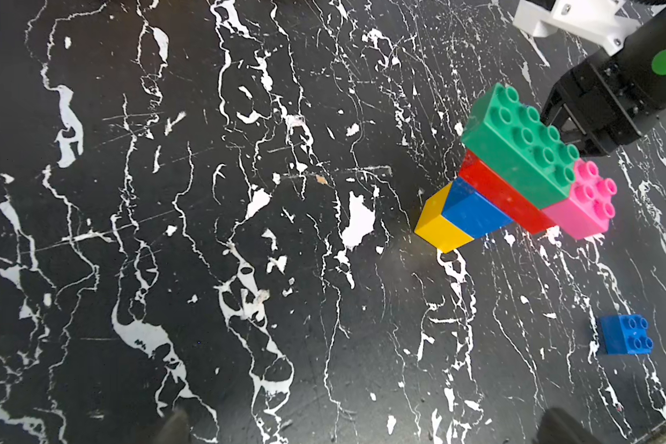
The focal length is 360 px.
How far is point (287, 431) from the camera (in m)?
0.210
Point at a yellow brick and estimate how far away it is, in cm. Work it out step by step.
Position in the image: (434, 229)
Edges: (428, 199), (450, 251)
Size in pixels = √((450 − 428)² + (251 − 199)²) = 56 px
Real size ≈ 4.2 cm
Depth = focal length × real size / size in pixels = 360 × 4.2 / 56 = 27.0 cm
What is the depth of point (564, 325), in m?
0.319
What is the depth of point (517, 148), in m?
0.186
